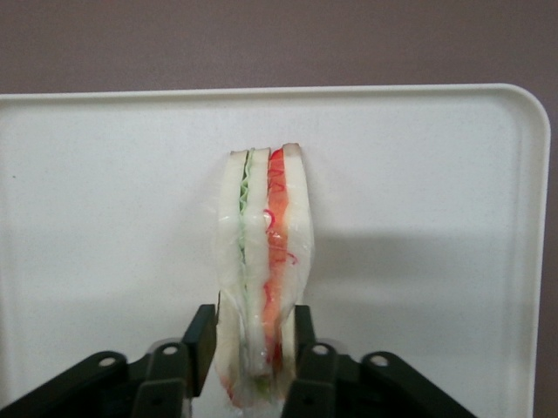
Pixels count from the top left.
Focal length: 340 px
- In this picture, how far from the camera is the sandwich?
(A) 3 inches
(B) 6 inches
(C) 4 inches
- B
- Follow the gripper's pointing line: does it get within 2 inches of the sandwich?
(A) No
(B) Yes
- B
